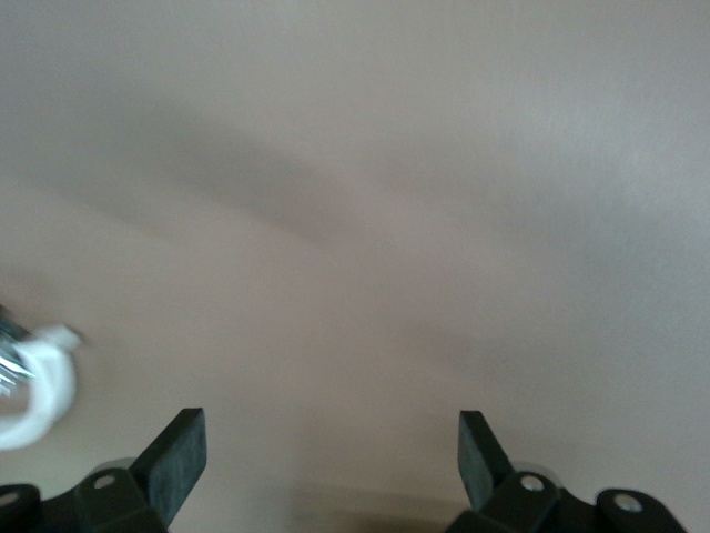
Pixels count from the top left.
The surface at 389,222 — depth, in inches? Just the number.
11.0
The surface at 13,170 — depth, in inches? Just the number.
10.9
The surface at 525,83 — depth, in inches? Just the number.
9.5
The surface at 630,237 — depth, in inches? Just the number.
10.9
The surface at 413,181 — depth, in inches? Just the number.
10.6
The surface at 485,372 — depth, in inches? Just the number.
12.9
